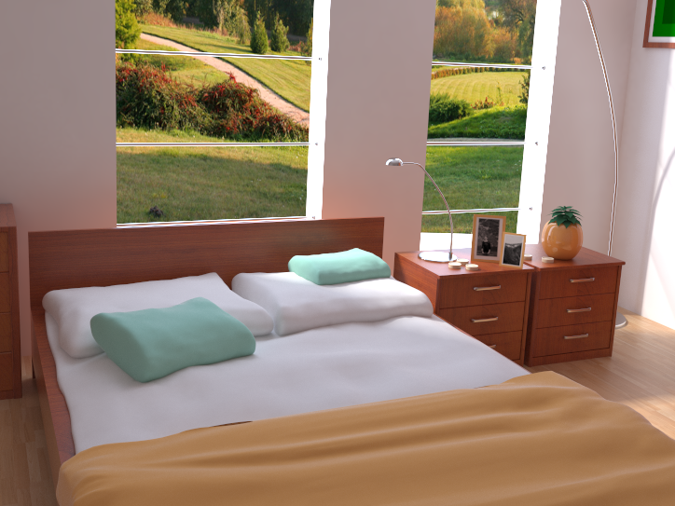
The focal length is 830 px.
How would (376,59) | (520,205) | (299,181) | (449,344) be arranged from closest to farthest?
1. (449,344)
2. (376,59)
3. (520,205)
4. (299,181)

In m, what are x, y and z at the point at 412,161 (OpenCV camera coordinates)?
(0.35, -0.42, 3.80)

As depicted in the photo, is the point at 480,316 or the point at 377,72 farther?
the point at 377,72

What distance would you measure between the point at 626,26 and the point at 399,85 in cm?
130

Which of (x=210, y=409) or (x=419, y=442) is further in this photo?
(x=210, y=409)

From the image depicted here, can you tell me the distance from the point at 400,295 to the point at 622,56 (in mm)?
1998

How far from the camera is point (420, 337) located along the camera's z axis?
2823mm

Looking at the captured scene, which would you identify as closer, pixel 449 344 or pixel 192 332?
pixel 192 332

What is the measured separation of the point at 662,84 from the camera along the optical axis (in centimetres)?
397

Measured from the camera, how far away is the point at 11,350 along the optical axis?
289 cm

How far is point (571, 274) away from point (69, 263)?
1.99 m

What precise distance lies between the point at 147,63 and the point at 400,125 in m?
2.23

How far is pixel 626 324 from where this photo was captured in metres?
4.06

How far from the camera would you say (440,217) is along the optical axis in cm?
603

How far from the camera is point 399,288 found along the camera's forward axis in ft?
10.1

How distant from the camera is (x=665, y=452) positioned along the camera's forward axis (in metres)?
2.04

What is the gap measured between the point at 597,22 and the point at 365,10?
1256mm

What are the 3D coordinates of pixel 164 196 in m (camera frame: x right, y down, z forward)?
(-1.15, -0.38, 5.50)

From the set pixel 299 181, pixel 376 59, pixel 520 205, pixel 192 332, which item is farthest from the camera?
pixel 299 181

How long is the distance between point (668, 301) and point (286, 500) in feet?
9.40

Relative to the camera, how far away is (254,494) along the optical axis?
177cm

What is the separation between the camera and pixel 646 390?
3.26 m

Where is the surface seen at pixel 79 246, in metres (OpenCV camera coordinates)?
(-0.95, -0.02, 3.05)
